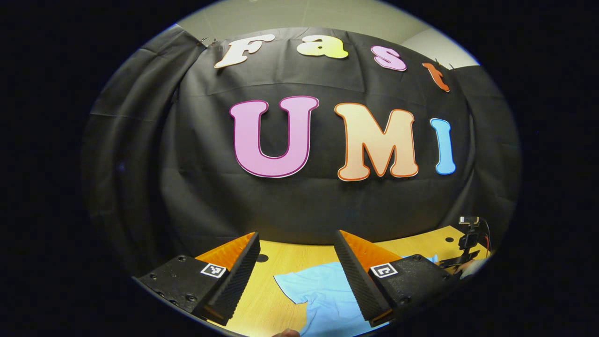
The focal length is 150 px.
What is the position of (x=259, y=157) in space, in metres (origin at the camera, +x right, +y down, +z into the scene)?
(-0.132, -0.056, 0.488)

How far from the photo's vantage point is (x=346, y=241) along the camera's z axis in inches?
4.62

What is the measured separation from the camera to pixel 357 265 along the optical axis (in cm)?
7.6

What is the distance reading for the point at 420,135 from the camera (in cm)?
43.1

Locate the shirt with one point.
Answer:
(323, 294)

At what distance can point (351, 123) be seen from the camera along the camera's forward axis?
1.485 feet

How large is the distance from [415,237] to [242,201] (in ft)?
2.53

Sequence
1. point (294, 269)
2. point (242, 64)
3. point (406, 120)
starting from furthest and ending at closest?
point (242, 64) → point (406, 120) → point (294, 269)

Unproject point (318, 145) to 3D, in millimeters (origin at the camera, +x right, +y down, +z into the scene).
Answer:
(65, -94, 471)

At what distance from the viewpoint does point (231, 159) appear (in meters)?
0.50

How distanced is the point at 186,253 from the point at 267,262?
50.7cm

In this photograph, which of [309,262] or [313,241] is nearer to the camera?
[309,262]

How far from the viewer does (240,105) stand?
0.48 m

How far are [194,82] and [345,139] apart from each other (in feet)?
2.67

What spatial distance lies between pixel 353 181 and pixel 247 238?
0.42 meters

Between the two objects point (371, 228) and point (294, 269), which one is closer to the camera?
point (294, 269)

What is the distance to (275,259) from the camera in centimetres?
44.3

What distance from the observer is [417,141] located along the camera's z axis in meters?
0.43
